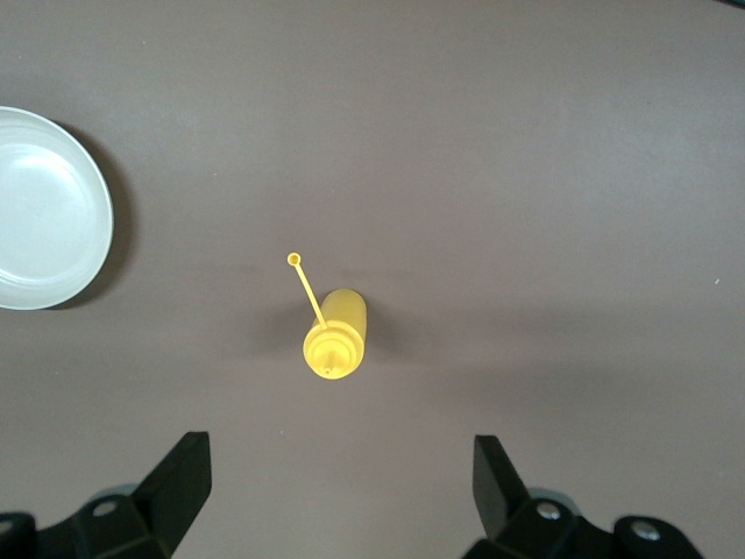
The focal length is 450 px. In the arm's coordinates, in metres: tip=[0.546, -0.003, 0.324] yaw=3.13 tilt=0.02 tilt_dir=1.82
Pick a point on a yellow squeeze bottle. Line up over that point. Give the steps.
Yellow squeeze bottle: pixel (334, 340)
Spot straight below the gripper: (359, 311)
Offset right in the image: about -0.018 m
Offset up in the image: about -0.009 m
Image right, in the arm's axes = (cos(yaw), sin(yaw)) = (cos(3.13), sin(3.13)) = (-1.000, 0.012)
Image up, in the arm's axes = (-sin(yaw), cos(yaw)) = (-0.012, -1.000)
Move = offset right * image right + offset up * image up = -0.018 * (-1.000, 0.012) + (-0.009) * (-0.012, -1.000) = (0.018, 0.009) m
Target = tip + move = (0.546, -0.003) + (0.018, 0.009) = (0.564, 0.006) m
Distance to move = sqrt(0.018^2 + 0.009^2) = 0.02012 m
Lined up to begin with (within 0.02 m)? 0.02012 >= 0.02, so no
